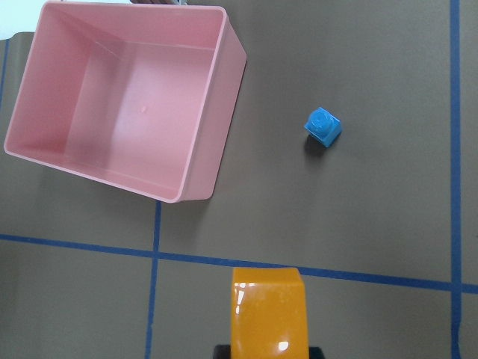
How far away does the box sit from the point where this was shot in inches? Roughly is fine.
17 in
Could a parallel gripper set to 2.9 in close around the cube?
yes
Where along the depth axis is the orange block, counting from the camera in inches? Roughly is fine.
6 in
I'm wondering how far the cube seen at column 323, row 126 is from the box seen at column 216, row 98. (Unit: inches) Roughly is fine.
5 in
